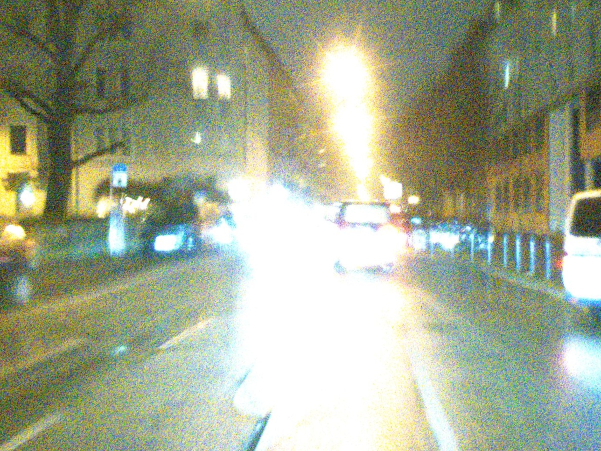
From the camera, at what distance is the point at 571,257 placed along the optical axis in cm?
1093

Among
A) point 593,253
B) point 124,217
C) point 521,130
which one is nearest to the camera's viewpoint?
point 593,253

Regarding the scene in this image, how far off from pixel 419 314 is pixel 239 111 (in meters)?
41.3

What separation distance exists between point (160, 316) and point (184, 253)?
511 inches

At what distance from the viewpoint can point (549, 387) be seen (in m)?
6.80

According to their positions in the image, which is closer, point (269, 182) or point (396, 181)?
point (396, 181)

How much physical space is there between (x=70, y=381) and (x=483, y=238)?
76.6ft

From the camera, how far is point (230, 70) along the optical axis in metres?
51.4

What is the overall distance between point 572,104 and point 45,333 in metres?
34.6

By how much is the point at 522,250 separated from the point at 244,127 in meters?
35.6

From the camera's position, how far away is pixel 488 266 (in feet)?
75.2

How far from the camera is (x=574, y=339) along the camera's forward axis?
9.33 m

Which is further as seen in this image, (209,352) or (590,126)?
(590,126)

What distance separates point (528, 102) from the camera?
48885 millimetres

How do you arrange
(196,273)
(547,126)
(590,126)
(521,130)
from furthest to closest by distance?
(521,130) → (547,126) → (590,126) → (196,273)

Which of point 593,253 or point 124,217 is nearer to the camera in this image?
point 593,253

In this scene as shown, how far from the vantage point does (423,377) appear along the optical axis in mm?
7157

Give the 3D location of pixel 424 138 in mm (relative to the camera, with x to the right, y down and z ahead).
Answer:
(5914, -3948, 35452)

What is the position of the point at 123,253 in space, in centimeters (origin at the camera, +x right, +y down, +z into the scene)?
(-631, 94, 2768)

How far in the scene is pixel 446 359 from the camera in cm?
815

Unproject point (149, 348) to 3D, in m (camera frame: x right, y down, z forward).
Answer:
(-1.73, 1.34, 8.89)

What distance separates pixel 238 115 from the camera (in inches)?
2036

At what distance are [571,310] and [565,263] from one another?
2.24ft
